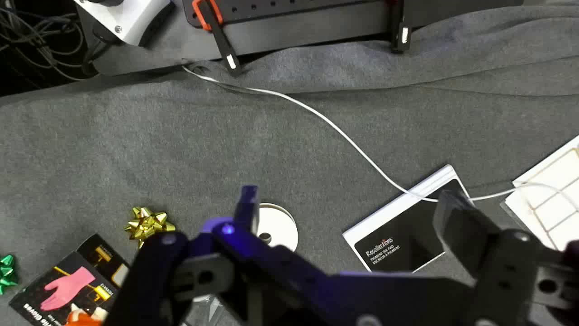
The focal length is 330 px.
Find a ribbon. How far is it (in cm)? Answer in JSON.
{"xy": [149, 223], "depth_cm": 48.1}
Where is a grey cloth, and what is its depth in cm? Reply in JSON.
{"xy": [157, 143], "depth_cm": 47.6}
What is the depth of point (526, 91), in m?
0.487
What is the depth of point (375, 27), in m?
0.437
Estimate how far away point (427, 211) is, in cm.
51.6
